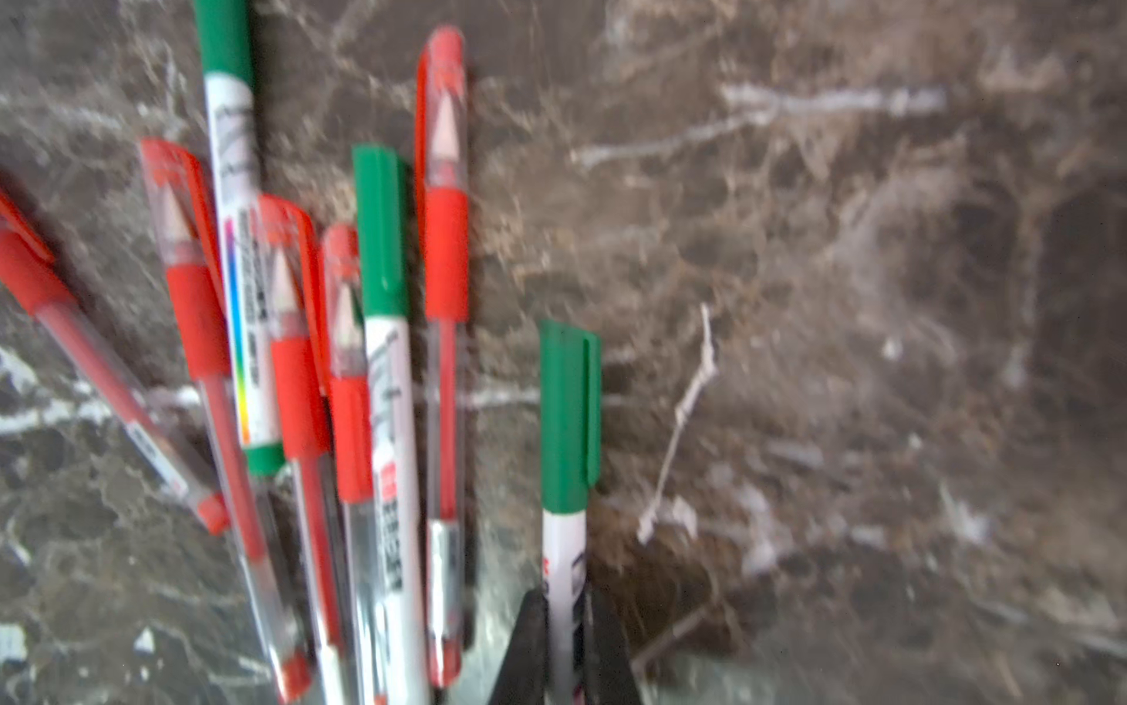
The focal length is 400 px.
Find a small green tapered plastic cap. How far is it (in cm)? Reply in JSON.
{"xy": [573, 405], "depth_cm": 8.8}
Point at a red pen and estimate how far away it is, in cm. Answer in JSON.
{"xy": [178, 204], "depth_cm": 11.2}
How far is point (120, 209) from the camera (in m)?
0.123
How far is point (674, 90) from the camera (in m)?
0.096
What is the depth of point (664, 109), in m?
0.096
